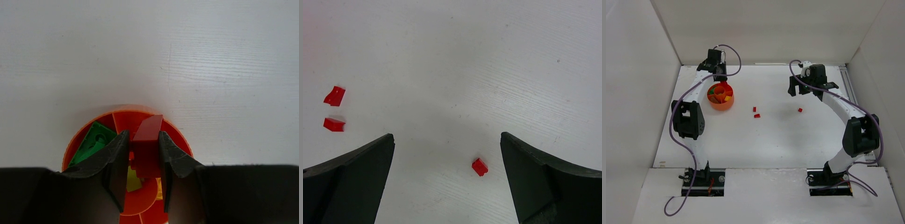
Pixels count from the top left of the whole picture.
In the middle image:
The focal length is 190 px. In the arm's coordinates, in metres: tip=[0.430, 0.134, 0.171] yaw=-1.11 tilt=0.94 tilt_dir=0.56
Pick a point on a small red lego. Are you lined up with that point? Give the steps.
Small red lego: at (479, 166)
Where the gripper would land if lowered straight down: (462, 131)
Gap right in the picture ≈ 0.025 m
Gap up in the picture ≈ -0.053 m
Picture right, in the arm's axes = (cos(yaw), sin(yaw)) = (cos(-1.11), sin(-1.11)) = (0.445, -0.896)
Picture up, in the arm's axes = (-sin(yaw), cos(yaw)) = (0.896, 0.445)
Move = gap right * picture right + gap up * picture up = 0.025 * (0.445, -0.896) + (-0.053) * (0.896, 0.445) = (-0.036, -0.046) m
New position = tip + move = (0.430, 0.134) + (-0.036, -0.046) = (0.394, 0.088) m
Length of the move = sqrt((-0.036)^2 + (-0.046)^2) = 0.058 m
Lined up (within 0.02 m)? 0.058 >= 0.02, so no
